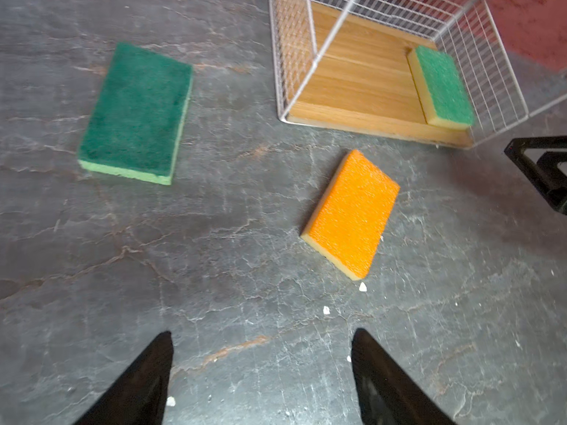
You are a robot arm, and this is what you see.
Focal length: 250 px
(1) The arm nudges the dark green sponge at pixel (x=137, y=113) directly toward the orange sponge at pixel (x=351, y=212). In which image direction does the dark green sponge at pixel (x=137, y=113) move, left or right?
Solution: right
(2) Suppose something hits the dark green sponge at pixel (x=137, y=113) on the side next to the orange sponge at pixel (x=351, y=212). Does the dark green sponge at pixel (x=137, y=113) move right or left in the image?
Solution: left
